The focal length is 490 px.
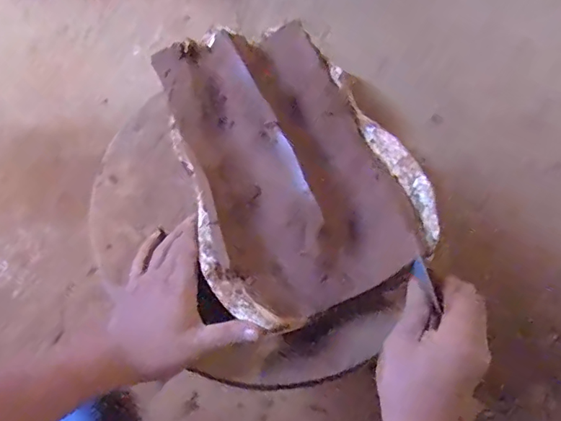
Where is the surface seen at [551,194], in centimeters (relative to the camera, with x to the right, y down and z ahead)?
(51.8, -3.1, 94.5)

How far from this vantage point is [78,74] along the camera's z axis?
0.997 meters

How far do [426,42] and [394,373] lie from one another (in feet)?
2.725

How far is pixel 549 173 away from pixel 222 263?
2.504 ft

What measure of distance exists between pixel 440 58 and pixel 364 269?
2.401ft

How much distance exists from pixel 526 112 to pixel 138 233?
32.33 inches

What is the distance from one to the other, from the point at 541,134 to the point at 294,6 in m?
0.569

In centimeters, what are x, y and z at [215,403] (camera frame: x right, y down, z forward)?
(-9.5, 28.3, 72.3)

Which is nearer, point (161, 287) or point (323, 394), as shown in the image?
point (161, 287)

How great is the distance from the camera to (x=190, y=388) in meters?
0.730

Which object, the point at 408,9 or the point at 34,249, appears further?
the point at 408,9

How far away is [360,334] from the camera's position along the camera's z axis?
1.602 feet

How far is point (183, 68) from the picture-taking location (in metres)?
0.554

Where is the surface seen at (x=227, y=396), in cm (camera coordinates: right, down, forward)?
(-7.8, 27.4, 72.9)

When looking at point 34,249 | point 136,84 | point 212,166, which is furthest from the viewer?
point 136,84

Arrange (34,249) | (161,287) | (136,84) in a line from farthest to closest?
(136,84)
(34,249)
(161,287)

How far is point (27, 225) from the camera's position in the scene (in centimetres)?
84.5

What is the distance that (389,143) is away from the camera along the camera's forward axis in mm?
516

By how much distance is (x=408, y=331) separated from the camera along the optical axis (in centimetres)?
41.4

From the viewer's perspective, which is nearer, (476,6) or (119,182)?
(119,182)

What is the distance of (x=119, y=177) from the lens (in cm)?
57.0

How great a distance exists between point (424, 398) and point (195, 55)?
0.423 meters

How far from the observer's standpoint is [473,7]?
3.336 feet
